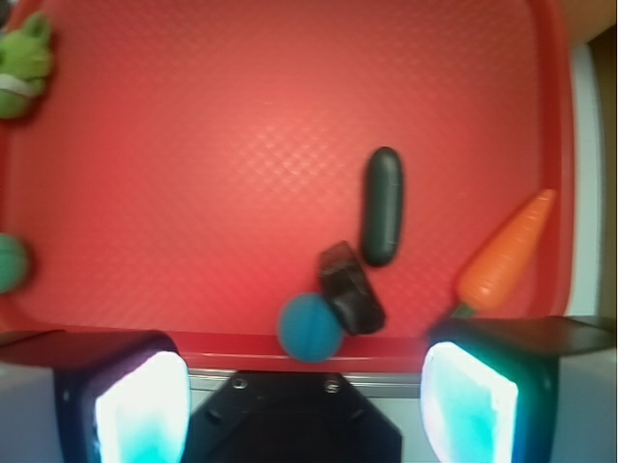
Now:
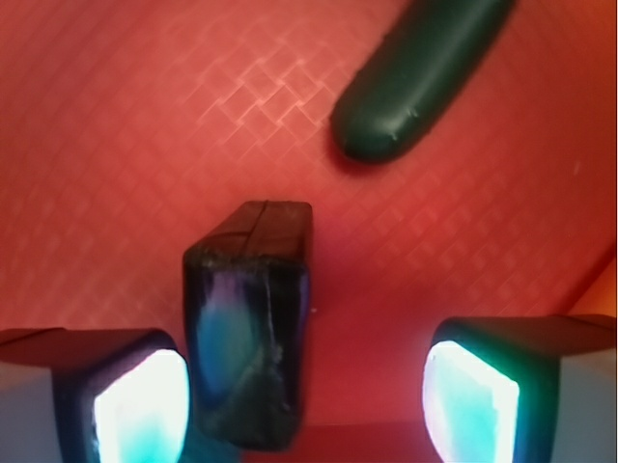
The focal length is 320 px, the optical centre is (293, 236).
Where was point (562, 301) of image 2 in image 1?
[462, 263]
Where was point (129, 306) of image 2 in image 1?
[228, 255]
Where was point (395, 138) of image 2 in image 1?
moved
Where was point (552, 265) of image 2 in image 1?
[452, 242]
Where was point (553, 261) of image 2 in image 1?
[452, 240]
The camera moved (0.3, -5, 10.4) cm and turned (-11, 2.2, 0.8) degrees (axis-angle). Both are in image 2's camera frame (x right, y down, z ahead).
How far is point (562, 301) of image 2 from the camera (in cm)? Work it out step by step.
Same point in image 1: (462, 263)
Lens distortion: too large to triangulate
Depth by eye ≈ 11.6 cm
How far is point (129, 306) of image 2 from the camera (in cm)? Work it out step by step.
Same point in image 1: (228, 255)
Lens distortion: small
With the camera's turn undone = (228, 255) rotated by (11, -2.2, -0.8) degrees = (214, 194)
Disparity in y = 194 − 306 = -112 px
Pixels from centre = 194 − 236 = -42 px
Depth = (focal length × move down − pixels from centre × move ahead) / disparity = (320 × (-5) − (-42) × 10.4) / (-112) = (-1600 − (-436.8)) / (-112) = -1163.2 / (-112) = 10.4 cm
